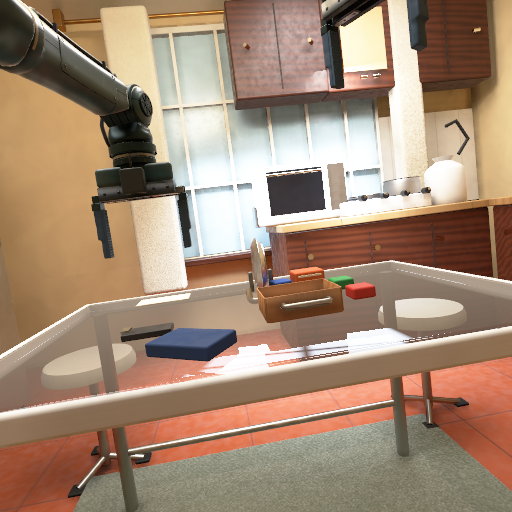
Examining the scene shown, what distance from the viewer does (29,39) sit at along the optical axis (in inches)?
13.37

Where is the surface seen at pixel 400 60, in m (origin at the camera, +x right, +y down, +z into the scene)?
(1.099, -1.487, 2.760)

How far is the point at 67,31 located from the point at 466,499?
3.724 metres

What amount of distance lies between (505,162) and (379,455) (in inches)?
107.59

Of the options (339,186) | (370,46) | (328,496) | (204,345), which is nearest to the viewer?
(204,345)

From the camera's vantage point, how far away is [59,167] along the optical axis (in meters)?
2.915

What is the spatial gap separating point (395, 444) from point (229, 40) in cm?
268.6

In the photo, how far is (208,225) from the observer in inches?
119.38

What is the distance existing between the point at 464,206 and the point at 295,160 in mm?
1335

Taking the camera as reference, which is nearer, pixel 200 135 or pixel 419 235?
pixel 419 235

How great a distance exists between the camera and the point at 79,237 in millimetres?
2971

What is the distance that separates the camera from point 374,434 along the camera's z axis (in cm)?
150.7

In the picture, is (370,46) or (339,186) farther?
(370,46)

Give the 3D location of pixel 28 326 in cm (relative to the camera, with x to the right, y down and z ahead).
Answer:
(-186.6, 57.8, 297.6)

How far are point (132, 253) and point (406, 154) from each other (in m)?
2.339

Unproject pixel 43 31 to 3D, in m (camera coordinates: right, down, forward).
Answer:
(-0.209, -0.221, 0.357)

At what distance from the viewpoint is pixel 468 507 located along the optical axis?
3.577 feet

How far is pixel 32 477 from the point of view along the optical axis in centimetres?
153.6

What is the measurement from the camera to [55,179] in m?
2.918

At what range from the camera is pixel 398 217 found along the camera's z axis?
7.696 ft

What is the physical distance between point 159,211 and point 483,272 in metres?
2.295

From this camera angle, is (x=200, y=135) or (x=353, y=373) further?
(x=200, y=135)

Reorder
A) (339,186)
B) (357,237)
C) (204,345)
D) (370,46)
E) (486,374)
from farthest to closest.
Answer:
(370,46), (339,186), (357,237), (486,374), (204,345)
